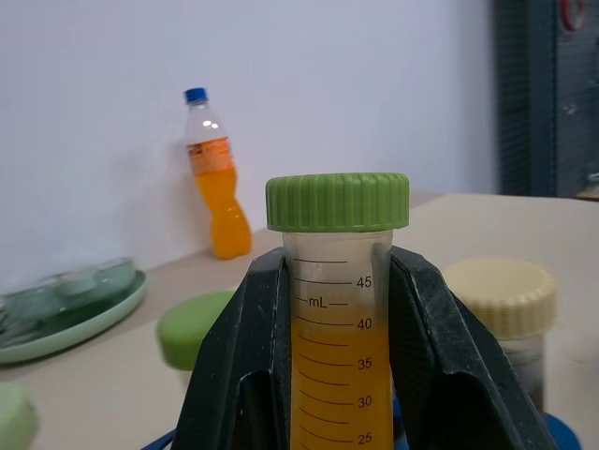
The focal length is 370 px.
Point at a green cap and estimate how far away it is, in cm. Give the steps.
Pixel: (328, 202)
Edges: (267, 202), (408, 202)
Apparent size = 408 - 267 = 141 px
Actual size ≈ 3.1 cm
Distance from the camera = focal length * actual size / apparent size = 370 * 3.1 / 141 = 8.1 cm
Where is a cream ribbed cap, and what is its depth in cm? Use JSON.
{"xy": [510, 295], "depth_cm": 11.1}
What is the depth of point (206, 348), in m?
0.064
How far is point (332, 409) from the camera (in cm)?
8.8
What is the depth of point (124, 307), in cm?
41.7
